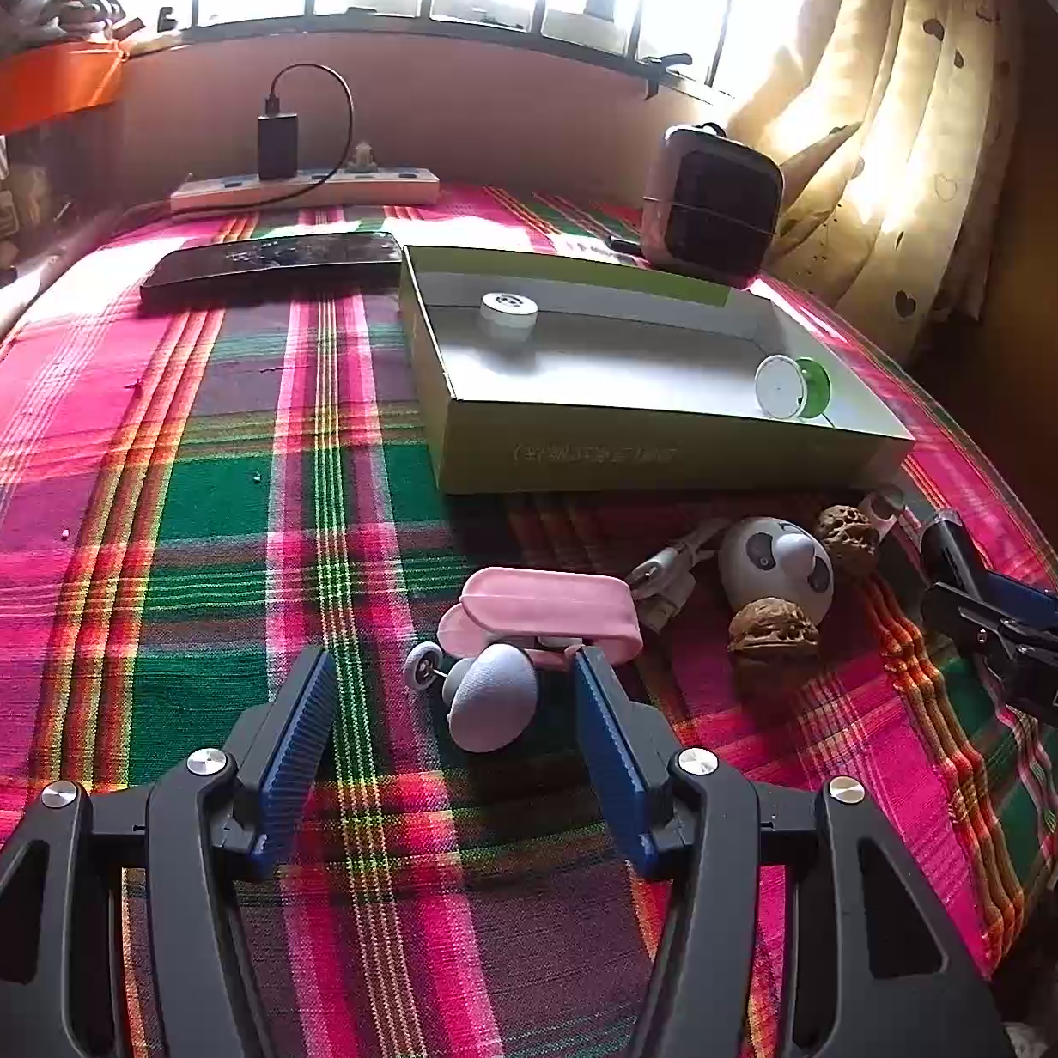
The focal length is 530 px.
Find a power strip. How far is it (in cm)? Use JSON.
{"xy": [392, 184], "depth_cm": 41.8}
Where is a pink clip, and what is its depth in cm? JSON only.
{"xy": [544, 614], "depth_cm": 11.9}
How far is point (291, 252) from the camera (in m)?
0.285
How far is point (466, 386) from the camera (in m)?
0.213
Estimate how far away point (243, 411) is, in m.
0.192
